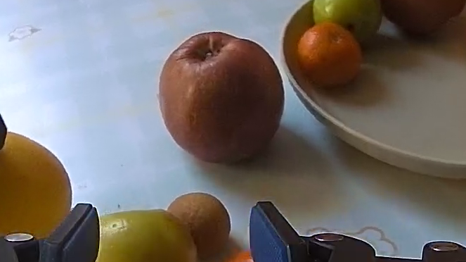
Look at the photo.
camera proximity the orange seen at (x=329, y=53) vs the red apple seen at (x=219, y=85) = the red apple
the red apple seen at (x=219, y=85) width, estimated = 2.4 inches
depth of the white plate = 10.9 inches
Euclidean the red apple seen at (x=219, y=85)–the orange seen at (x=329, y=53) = 3.3 inches
